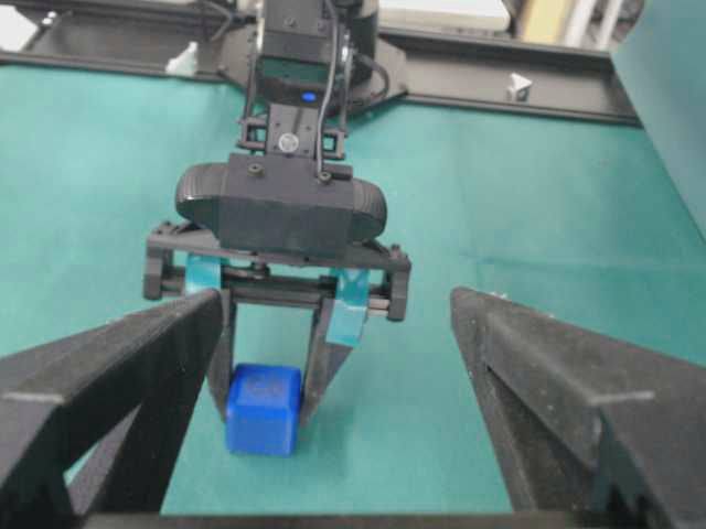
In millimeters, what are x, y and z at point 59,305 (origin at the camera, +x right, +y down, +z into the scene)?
(-195, 21, 487)

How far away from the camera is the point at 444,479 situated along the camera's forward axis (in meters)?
0.416

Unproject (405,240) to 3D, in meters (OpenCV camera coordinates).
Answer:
(0.047, -0.027, 0.577)

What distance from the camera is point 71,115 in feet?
2.169

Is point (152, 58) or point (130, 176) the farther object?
point (152, 58)

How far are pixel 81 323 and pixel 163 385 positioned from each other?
37.6cm

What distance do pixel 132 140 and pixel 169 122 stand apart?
0.043 metres

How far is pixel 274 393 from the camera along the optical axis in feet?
1.289

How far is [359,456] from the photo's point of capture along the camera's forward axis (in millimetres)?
423

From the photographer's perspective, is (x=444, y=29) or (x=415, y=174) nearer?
(x=415, y=174)

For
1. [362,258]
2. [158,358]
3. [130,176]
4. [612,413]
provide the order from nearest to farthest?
[612,413], [158,358], [362,258], [130,176]

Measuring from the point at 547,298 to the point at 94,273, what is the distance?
0.335 metres

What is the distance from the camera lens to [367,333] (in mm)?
497

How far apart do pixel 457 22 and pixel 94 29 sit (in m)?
0.467

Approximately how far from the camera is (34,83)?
0.696 meters

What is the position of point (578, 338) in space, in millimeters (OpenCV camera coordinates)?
(38, 10, 117)

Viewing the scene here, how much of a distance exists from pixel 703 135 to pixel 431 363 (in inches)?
14.04

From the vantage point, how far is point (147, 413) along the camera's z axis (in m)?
0.129

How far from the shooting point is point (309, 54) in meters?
0.354

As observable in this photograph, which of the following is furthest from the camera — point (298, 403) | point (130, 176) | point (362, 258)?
point (130, 176)

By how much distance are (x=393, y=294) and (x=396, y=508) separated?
0.133m

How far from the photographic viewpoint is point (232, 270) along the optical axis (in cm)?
35.2

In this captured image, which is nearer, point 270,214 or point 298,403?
point 270,214
